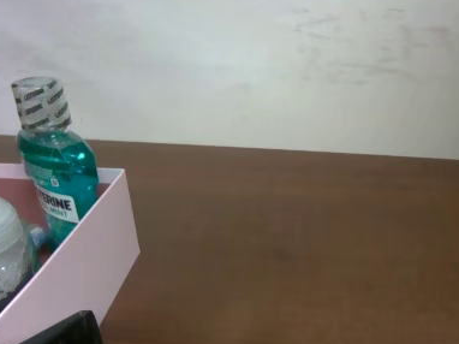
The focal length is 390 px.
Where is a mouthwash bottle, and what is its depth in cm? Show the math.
Pixel: (58, 155)
Edge pixels: (25, 167), (87, 144)
Apparent span = √((87 - 25)² + (167 - 144)²) = 66 px
Real span ≈ 5.1 cm
Distance from the camera = focal length × real span / apparent span = 390 × 5.1 / 66 = 30.1 cm
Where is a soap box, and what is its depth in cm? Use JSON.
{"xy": [73, 285], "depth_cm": 26.9}
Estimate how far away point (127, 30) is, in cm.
55.3
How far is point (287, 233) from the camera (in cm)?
42.6
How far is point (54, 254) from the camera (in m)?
0.24
